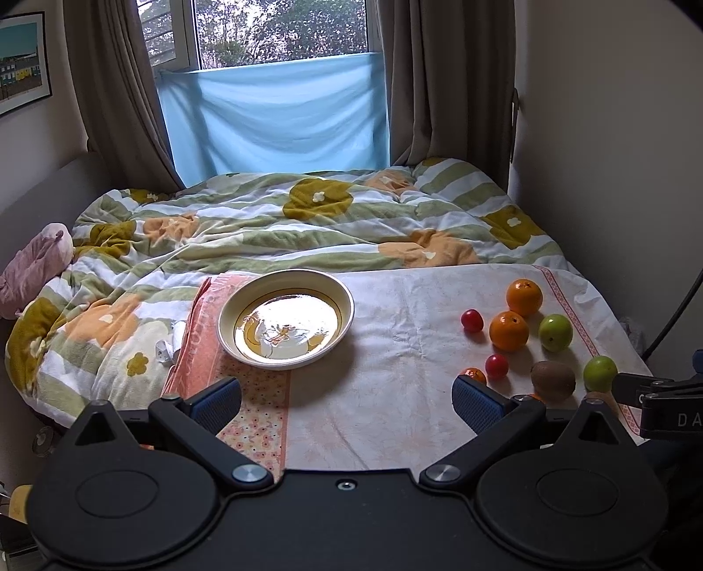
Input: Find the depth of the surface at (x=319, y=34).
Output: roughly 1.173 m
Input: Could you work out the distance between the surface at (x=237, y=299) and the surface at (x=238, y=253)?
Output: roughly 0.532 m
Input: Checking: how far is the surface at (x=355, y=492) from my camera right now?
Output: roughly 0.058 m
